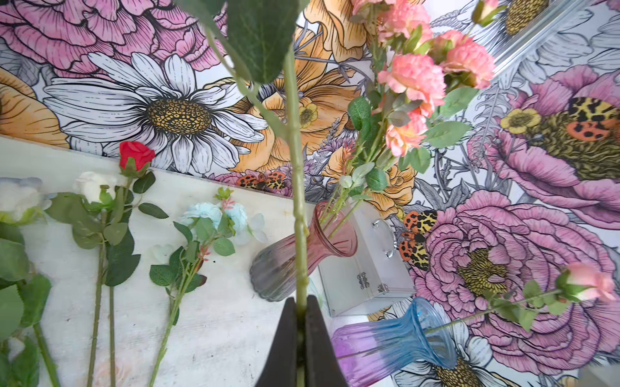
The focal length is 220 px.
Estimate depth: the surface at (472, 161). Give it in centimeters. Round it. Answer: roughly 57cm
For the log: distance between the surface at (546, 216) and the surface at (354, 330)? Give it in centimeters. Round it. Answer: roughly 46cm
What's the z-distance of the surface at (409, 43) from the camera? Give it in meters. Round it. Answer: roughly 0.26m
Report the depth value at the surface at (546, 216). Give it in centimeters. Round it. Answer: roughly 46cm
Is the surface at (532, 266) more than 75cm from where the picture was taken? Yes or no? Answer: no
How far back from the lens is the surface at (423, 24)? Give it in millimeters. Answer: roughly 303mm
